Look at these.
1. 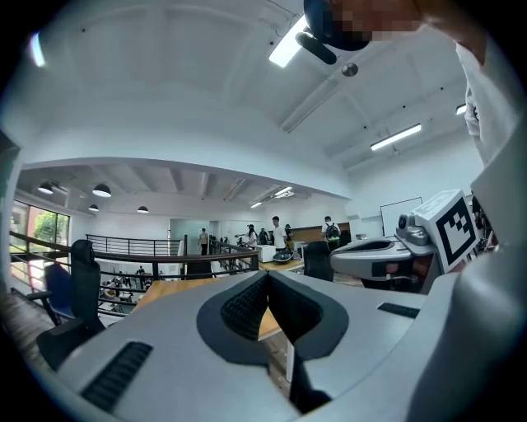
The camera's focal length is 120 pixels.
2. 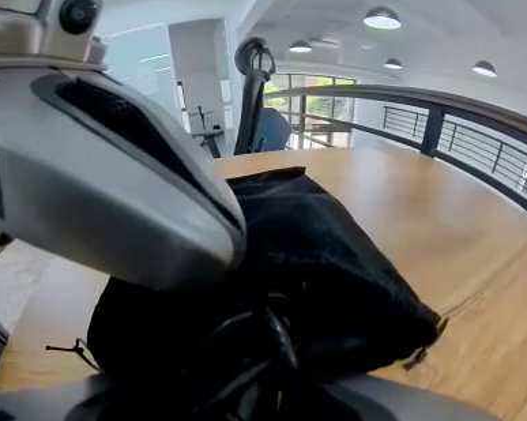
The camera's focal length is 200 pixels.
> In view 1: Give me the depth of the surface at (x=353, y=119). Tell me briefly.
The surface at (x=353, y=119) sits 201 cm from the camera.
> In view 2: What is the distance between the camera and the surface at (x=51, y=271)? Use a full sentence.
In camera coordinates, the surface at (x=51, y=271) has a depth of 17 cm.
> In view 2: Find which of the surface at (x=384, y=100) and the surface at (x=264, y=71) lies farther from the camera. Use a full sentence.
Of the surface at (x=384, y=100) and the surface at (x=264, y=71), the one farther from the camera is the surface at (x=384, y=100).
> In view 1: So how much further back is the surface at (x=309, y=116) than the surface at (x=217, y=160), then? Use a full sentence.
Taking the surface at (x=217, y=160) as the reference, the surface at (x=309, y=116) is farther away by 55 cm.
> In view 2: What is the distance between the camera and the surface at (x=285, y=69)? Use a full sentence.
The range from the camera to the surface at (x=285, y=69) is 510 cm.
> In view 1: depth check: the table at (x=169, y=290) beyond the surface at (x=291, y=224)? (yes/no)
No
